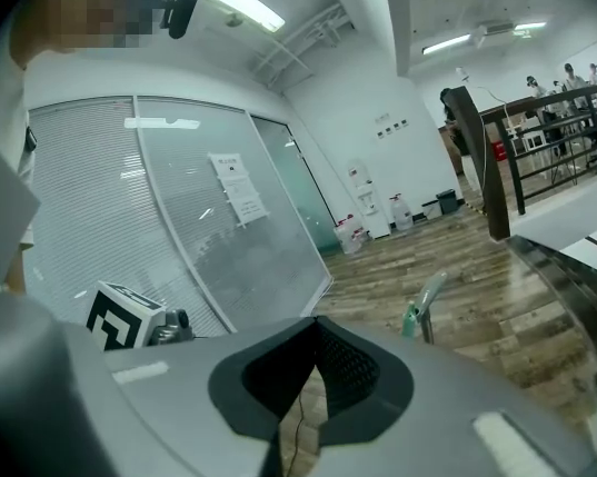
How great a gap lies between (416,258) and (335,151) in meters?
2.065

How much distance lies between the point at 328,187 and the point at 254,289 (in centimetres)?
212.9

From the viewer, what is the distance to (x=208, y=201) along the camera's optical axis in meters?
1.195

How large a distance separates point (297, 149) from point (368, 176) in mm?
1253

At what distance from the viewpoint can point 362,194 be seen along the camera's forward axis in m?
2.397

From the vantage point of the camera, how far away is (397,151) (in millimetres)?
2063

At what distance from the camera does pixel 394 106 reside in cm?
182.9

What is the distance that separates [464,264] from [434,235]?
77.3cm

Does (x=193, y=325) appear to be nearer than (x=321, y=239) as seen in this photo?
Yes

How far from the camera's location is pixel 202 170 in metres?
1.211

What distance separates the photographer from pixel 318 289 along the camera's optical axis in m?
1.866

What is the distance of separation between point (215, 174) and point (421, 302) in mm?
1531

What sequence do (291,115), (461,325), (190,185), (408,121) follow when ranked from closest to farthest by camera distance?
1. (461,325)
2. (190,185)
3. (408,121)
4. (291,115)

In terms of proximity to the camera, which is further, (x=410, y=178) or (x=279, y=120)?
(x=279, y=120)

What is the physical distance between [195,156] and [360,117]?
92.75 inches

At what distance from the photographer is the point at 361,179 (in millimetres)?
2417

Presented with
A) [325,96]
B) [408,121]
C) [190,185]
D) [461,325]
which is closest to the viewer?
[461,325]

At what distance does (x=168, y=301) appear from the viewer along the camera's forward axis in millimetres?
834

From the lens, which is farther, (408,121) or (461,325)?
(408,121)

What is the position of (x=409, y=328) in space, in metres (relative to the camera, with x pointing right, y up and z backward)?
(0.167, -0.140, -0.206)

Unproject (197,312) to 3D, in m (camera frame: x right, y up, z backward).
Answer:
(-0.642, -0.463, -0.940)

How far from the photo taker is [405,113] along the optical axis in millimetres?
1795

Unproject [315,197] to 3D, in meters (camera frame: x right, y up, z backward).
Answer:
(0.263, 0.668, -2.654)
